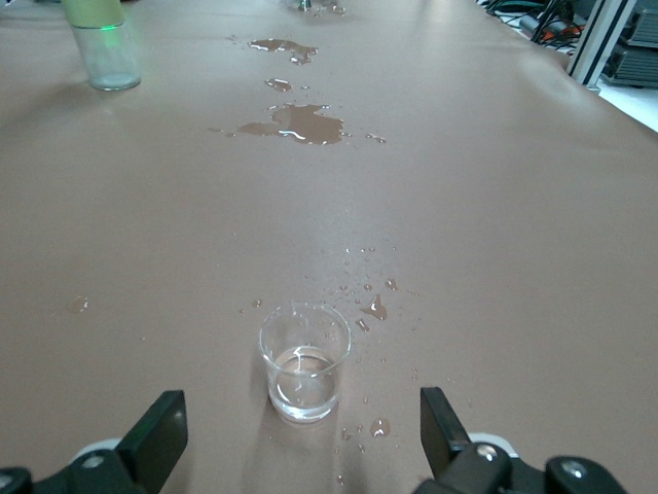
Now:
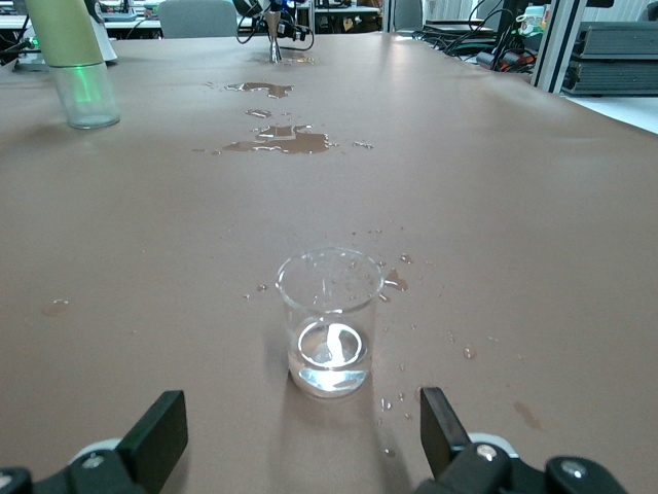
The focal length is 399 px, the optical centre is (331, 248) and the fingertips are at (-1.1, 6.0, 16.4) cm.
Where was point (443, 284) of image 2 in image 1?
[420, 317]
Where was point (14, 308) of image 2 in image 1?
[42, 301]
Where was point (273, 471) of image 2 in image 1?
[246, 484]
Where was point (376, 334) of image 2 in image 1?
[348, 366]
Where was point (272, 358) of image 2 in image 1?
[257, 378]
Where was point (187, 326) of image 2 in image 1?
[187, 336]
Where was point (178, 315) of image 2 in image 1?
[180, 324]
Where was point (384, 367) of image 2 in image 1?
[349, 398]
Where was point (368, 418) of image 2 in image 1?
[328, 445]
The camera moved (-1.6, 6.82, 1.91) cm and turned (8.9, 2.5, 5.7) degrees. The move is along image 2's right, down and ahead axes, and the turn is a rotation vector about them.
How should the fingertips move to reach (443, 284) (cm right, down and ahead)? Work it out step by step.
Same point in image 1: (420, 317)
Lens distortion: small
With the camera's turn undone = (420, 317) rotated by (-8.9, -2.5, -5.7) degrees = (415, 373)
Shift in y = 373 - 284 = 89 px
Pixels from centre = 373 - 248 = 125 px
Depth = (focal length × move down - pixels from centre × move ahead) / shift = (399 × 6.82 - 125 × 1.91) / 89 = (2721.18 - 238.75) / 89 = 2482.43 / 89 = 27.9 cm
Right of the camera = (x - centre x) × depth / focal length = (443 - 331) × 27.9 / 399 = 7.8 cm
Down from the camera = (y - centre y) × depth / focal length = (284 - 248) × 27.9 / 399 = 2.5 cm
From the fingertips = (right, down, depth) - fingertips = (7.8, 2.5, 27.9) - (-1.1, 6.0, 16.4) = (8.9, -3.5, 11.5) cm
Between the fingers? no
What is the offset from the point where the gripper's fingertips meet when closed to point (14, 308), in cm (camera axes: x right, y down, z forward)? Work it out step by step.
Same point in image 1: (42, 301)
Lens distortion: small
With the camera's turn undone = (42, 301) rotated by (-8.9, -2.5, -5.7) degrees = (13, 401)
Shift in y = 401 - 308 = 93 px
Pixels from centre = 401 - 248 = 153 px
Depth = (focal length × move down - pixels from centre × move ahead) / shift = (399 × 6.82 - 153 × 1.91) / 93 = (2721.18 - 292.23) / 93 = 2428.95 / 93 = 26.1 cm
Right of the camera ≈ -21.0 cm
Down from the camera ≈ 4.0 cm
From the fingertips = (right, down, depth) - fingertips = (-21.0, 4.0, 26.1) - (-1.1, 6.0, 16.4) = (-19.9, -2.0, 9.7) cm
Between the fingers? no
